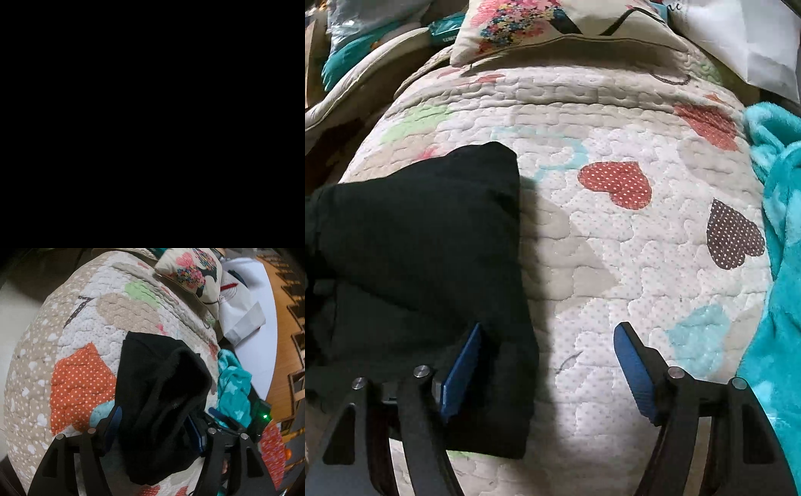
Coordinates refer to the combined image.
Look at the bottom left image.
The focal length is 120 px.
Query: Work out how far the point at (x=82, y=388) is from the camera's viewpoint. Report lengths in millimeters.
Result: About 103 millimeters.
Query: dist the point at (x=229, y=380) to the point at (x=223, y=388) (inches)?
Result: About 1.5 inches.
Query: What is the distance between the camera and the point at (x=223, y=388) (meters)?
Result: About 0.399 meters.
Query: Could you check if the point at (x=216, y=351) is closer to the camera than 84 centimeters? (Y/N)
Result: Y.
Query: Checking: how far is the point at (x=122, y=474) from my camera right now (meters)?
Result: About 0.099 meters.
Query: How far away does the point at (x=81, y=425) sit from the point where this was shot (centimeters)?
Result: About 9.2 centimeters.
